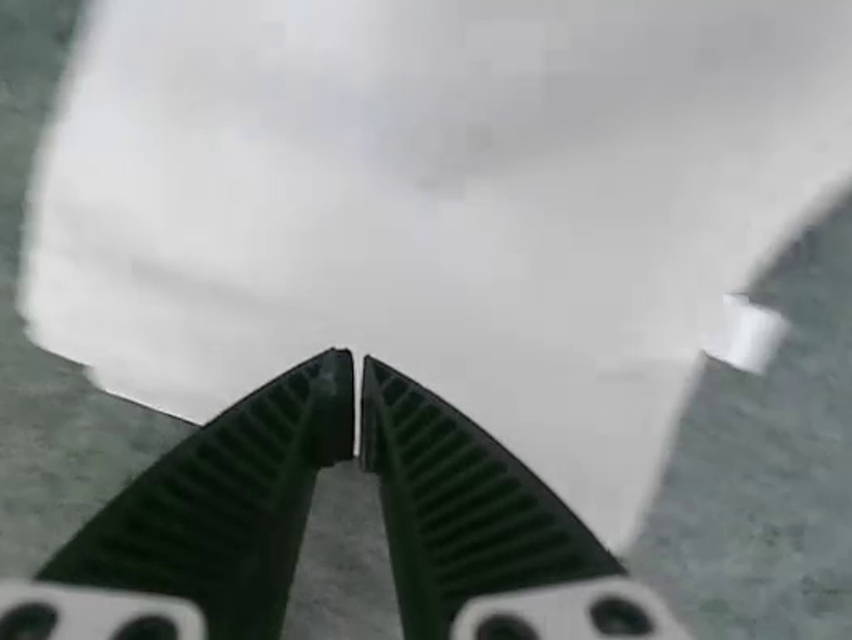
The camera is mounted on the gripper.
Checking: how far is the small white tag at column 743, row 332 from my camera right now? Tell me briefly. About 0.185 meters.
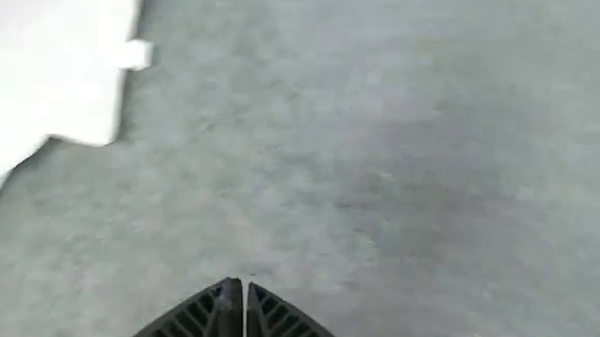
Checking: how far is the white shirt at column 26, row 61 from my camera right now? Tell me briefly. About 0.262 meters.
